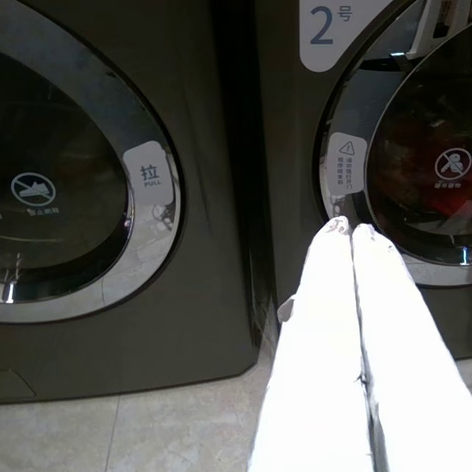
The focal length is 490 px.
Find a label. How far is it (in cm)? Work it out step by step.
Location: (146, 157)
Edge pixels: (130, 181), (169, 169)
Size in the image = √((169 − 130)² + (181 − 169)²) = 41 px
True size ≈ 5.7 cm
Distance from the camera = focal length × true size ÷ size in the image = 490 × 5.7 ÷ 41 = 68.1 cm
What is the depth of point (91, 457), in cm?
98.4
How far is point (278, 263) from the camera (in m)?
0.844
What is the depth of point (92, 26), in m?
0.512
